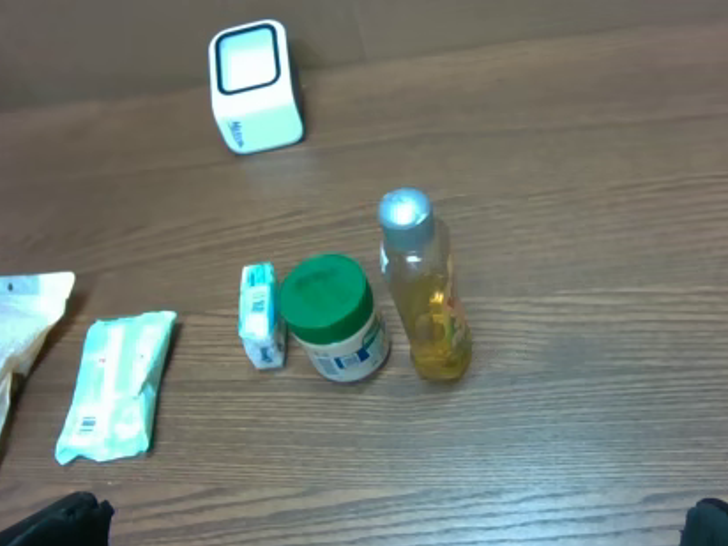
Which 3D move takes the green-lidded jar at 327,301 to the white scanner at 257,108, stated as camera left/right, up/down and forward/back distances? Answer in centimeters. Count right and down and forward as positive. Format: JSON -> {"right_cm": -10.5, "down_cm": -21.0, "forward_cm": 20.5}
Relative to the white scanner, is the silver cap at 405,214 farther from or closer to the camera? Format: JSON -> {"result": "closer"}
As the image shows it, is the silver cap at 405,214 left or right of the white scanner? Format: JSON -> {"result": "right"}
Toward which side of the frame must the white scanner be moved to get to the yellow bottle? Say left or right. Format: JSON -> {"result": "right"}
